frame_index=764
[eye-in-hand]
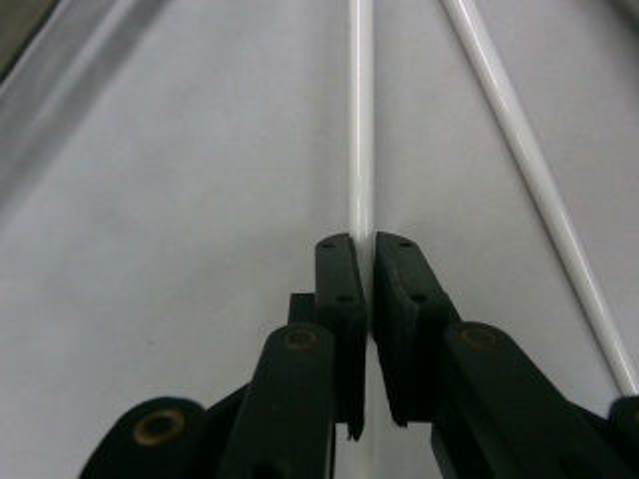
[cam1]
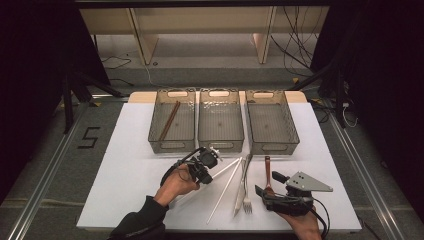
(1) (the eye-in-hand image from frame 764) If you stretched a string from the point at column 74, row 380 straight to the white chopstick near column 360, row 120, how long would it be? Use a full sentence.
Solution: A string stretched from the point at column 74, row 380 to the white chopstick near column 360, row 120 would measure 0.109m.
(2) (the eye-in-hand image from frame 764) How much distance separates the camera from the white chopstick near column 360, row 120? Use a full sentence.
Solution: The white chopstick near column 360, row 120 lies at roughly 0.121m from the camera.
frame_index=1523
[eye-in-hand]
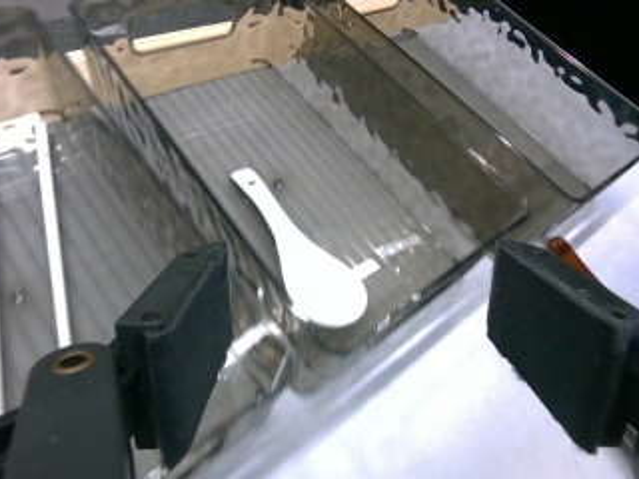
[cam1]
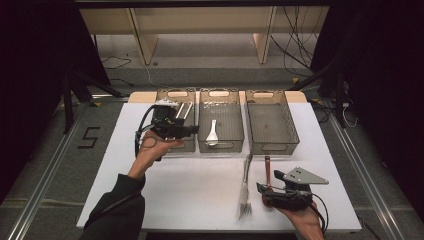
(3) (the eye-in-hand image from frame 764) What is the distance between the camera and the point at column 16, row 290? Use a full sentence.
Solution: From the lens, the point at column 16, row 290 is about 0.122m away.
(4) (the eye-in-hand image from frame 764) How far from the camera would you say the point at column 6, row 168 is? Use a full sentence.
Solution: Along the camera's viewing axis, the point at column 6, row 168 is 0.122m out.
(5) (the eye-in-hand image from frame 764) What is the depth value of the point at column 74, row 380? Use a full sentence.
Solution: The distance between the camera and the point at column 74, row 380 comes out to 0.123m.
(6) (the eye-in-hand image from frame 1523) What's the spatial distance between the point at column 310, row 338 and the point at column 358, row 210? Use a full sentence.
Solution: The real-world distance between the point at column 310, row 338 and the point at column 358, row 210 is approximately 0.155m.
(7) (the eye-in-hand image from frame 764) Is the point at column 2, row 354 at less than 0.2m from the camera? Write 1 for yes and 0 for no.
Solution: 1
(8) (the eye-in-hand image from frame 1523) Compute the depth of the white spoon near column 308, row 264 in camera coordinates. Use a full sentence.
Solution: The white spoon near column 308, row 264 is at a depth of 0.262m.
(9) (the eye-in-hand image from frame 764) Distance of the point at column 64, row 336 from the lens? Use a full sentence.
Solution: In camera coordinates, the point at column 64, row 336 has a depth of 0.123m.
